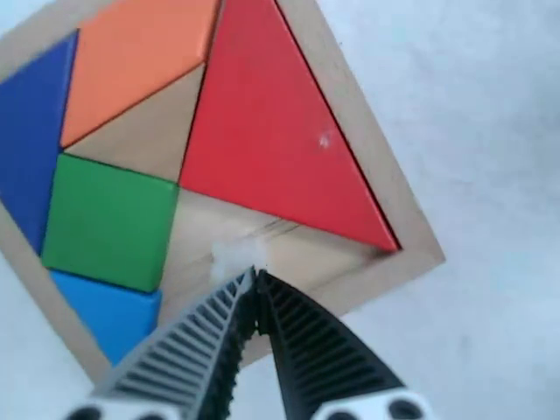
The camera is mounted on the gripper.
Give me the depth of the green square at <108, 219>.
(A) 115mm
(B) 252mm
A
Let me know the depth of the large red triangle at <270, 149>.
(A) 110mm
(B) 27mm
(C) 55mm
A
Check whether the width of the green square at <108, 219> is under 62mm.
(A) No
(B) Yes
B
